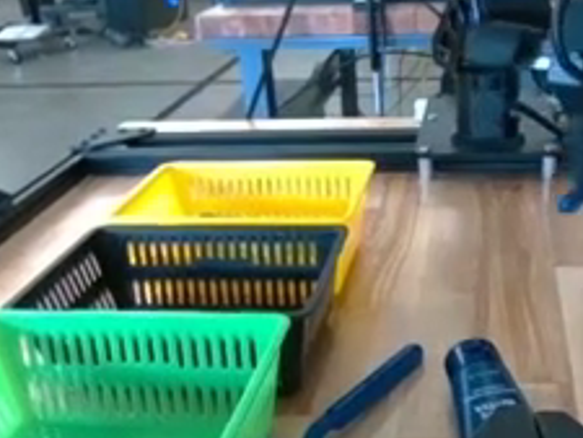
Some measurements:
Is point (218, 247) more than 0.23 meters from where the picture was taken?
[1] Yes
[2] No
[1] Yes

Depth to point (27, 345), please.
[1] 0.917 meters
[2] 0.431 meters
[2] 0.431 meters

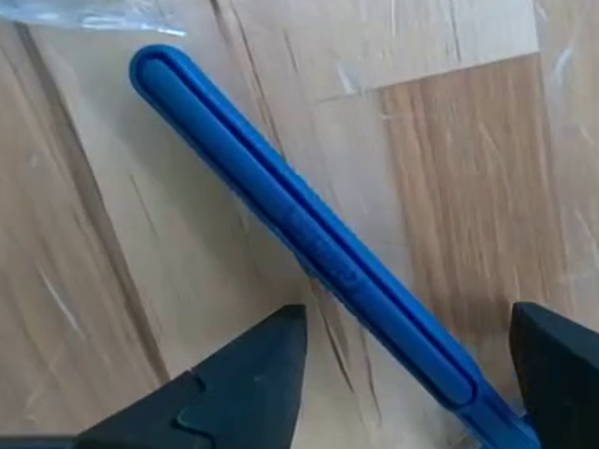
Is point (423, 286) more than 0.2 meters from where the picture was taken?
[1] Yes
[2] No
[2] No

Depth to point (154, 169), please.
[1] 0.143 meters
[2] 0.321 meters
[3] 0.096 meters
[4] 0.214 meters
[3] 0.096 meters

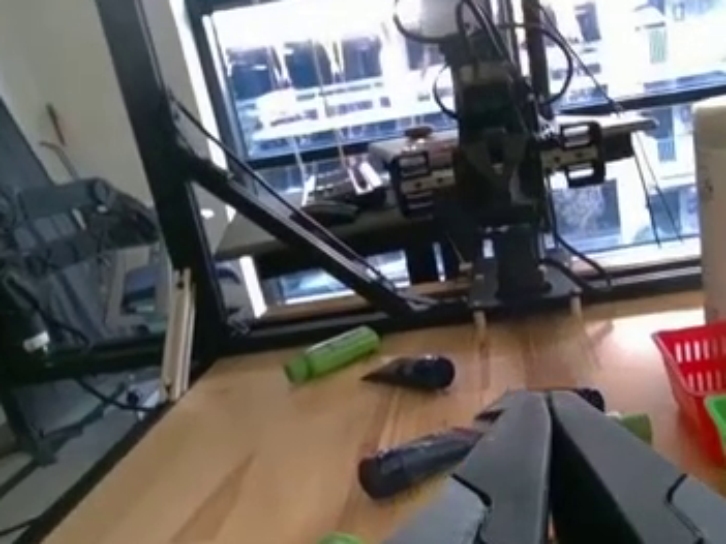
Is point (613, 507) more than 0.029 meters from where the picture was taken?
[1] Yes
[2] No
[1] Yes

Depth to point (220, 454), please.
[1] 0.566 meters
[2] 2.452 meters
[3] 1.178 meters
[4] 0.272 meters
[1] 0.566 meters

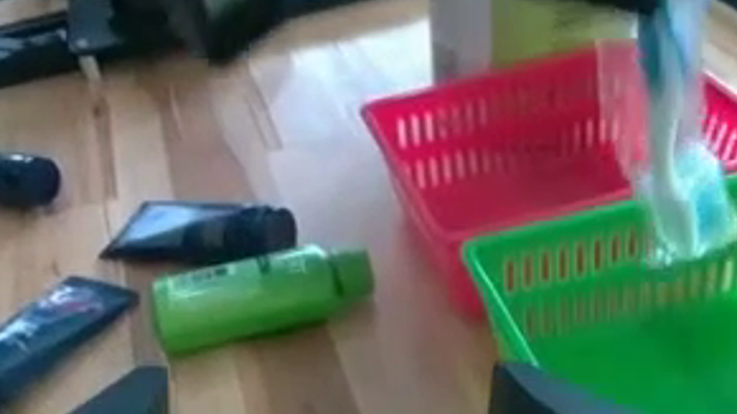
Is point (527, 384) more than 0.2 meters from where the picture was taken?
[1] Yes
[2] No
[2] No

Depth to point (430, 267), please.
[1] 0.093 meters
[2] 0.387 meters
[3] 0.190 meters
[2] 0.387 meters

